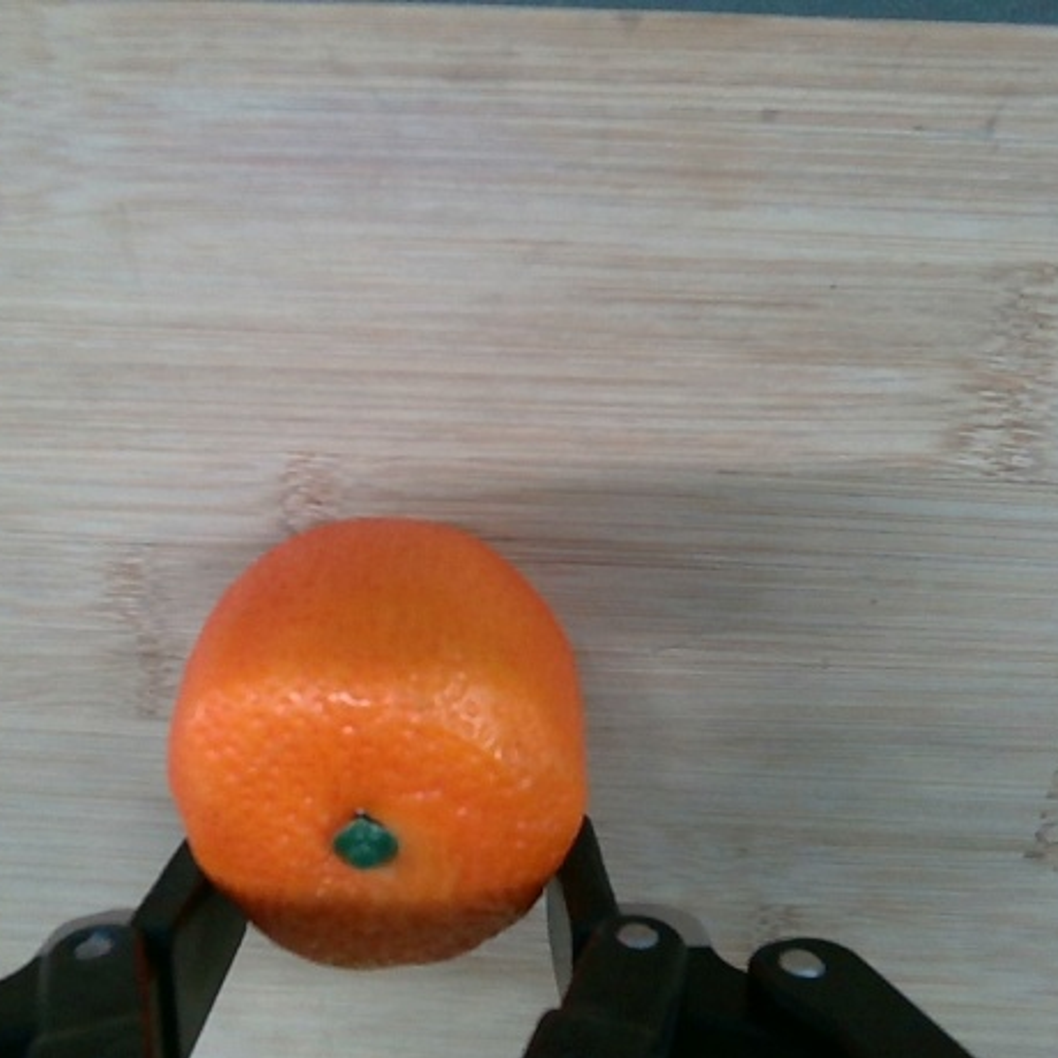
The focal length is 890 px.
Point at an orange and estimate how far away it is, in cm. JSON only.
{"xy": [380, 760], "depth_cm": 12.1}
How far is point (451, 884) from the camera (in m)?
0.128
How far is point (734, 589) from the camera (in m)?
0.167
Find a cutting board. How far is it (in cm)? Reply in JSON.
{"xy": [769, 323], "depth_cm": 15.2}
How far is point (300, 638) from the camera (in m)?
0.126
